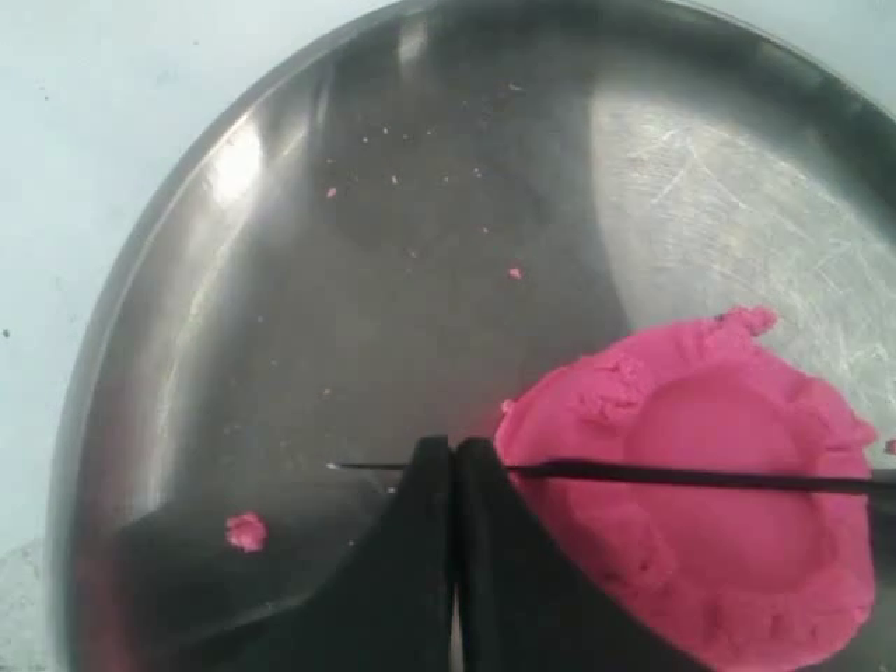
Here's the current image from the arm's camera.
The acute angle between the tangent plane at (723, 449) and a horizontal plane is 11 degrees.
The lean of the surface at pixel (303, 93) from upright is 58 degrees.
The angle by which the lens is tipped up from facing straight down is 26 degrees.
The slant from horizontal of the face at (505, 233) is 1 degree.
